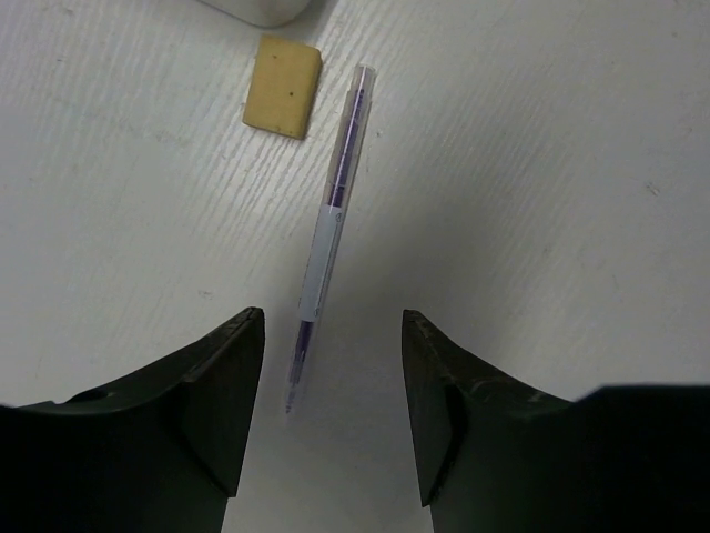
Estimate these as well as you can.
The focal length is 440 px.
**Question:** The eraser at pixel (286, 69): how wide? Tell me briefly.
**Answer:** The real width of the eraser at pixel (286, 69) is roughly 2.3 centimetres.

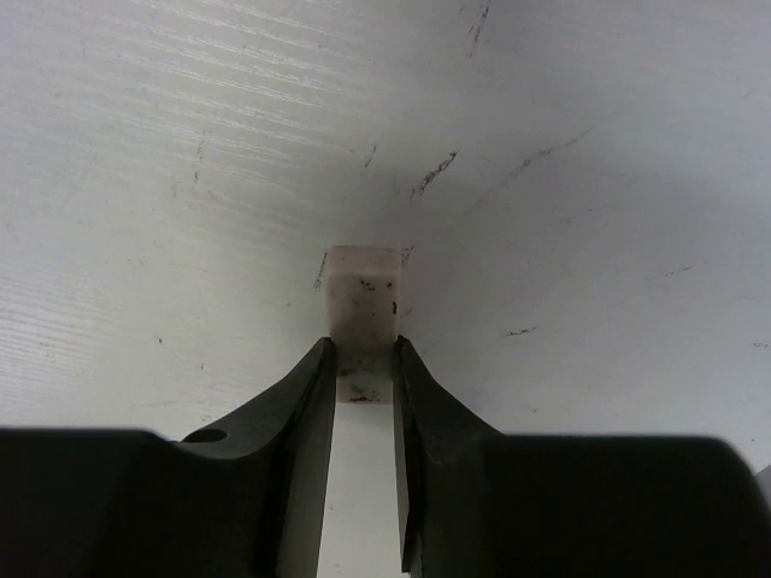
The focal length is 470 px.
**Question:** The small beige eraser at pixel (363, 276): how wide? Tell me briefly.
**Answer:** The real width of the small beige eraser at pixel (363, 276) is roughly 2.0 centimetres.

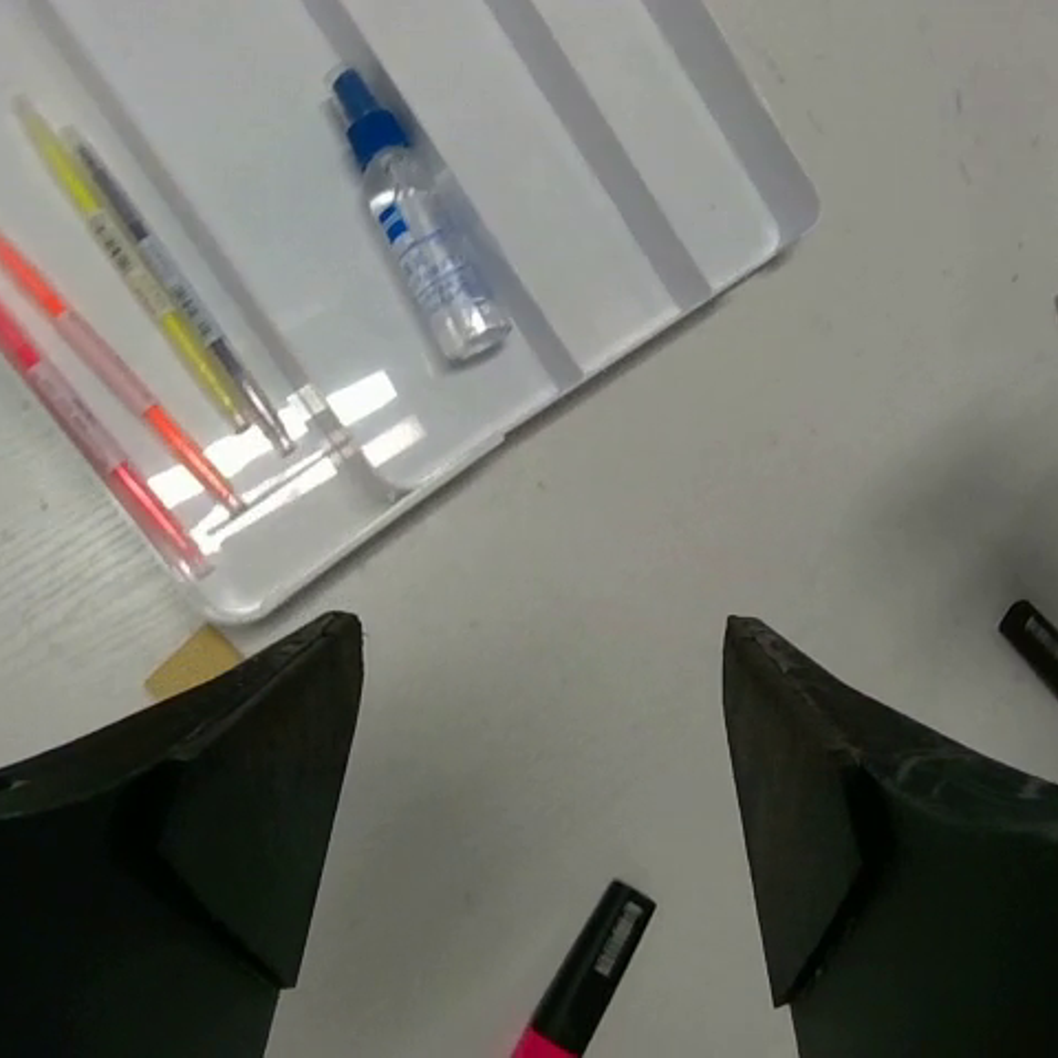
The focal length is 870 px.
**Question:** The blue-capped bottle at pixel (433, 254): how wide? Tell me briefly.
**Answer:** The real width of the blue-capped bottle at pixel (433, 254) is roughly 2.8 centimetres.

